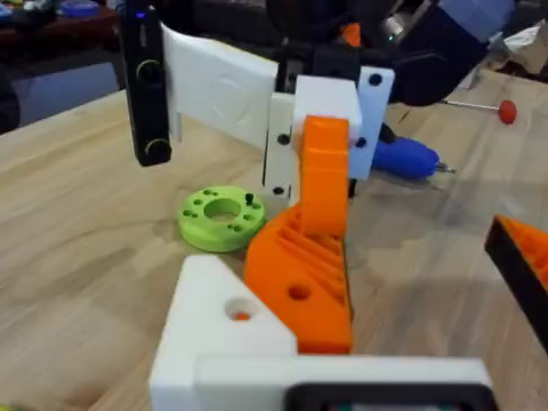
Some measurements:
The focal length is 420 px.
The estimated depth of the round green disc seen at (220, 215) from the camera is 44.4 cm.
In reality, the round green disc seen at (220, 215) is 8.6 cm wide.
